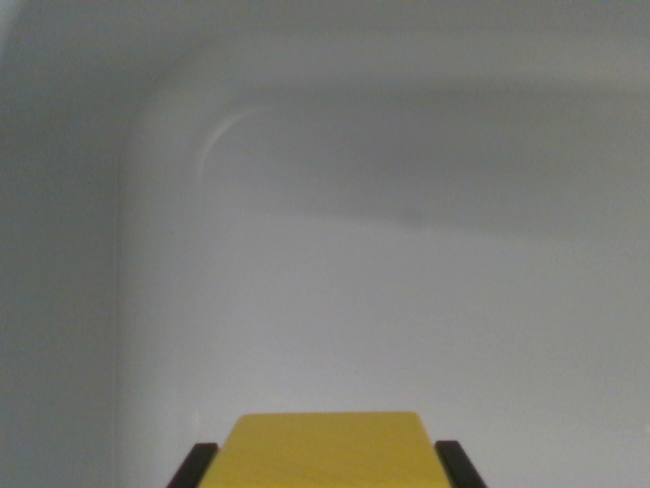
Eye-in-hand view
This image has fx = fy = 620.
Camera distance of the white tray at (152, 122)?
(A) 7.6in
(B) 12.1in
(B)
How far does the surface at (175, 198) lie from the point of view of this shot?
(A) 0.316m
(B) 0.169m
(A)
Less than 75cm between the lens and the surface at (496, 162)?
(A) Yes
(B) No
(A)
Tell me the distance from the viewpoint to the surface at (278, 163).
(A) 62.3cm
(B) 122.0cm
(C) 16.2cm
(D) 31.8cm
(D)
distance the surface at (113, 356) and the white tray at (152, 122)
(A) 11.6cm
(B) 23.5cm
(A)
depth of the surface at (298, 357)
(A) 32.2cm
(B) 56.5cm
(A)
